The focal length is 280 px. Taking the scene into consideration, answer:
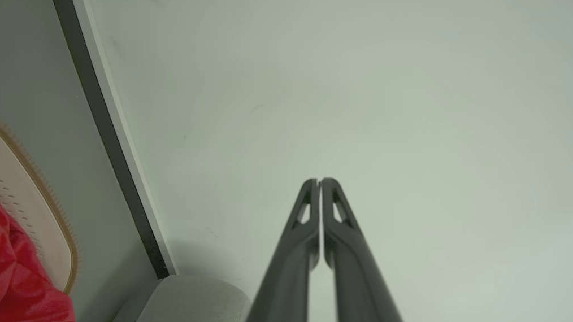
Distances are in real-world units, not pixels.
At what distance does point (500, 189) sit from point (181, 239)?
0.86m

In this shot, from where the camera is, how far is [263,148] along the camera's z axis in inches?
25.37

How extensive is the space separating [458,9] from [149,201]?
814 millimetres

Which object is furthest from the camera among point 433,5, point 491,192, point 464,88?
point 491,192

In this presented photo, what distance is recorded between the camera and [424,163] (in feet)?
2.02

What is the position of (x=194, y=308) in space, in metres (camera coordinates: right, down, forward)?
(-0.214, 0.343, 0.650)

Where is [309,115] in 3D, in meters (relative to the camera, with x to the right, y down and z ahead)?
(0.051, -0.098, 0.595)

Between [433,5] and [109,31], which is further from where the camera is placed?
[109,31]

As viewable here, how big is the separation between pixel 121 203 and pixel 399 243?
746 mm

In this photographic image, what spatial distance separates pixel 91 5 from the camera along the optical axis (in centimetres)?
53.9

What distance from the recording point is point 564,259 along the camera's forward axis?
2.248ft

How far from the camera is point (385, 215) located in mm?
699

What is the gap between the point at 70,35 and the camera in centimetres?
56.1

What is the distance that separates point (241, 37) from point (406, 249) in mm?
681

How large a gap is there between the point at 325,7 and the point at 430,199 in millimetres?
501

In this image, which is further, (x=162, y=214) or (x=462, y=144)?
(x=162, y=214)

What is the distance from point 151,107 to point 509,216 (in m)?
0.90

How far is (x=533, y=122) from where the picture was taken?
532mm

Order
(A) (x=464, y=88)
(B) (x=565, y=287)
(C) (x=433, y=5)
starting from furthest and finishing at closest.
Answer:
(B) (x=565, y=287), (A) (x=464, y=88), (C) (x=433, y=5)

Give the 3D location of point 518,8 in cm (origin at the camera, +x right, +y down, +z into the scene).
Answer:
(41.8, -27.9, 44.8)

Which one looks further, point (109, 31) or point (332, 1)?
point (109, 31)

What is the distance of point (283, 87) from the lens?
0.57m

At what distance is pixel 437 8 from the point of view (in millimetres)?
471
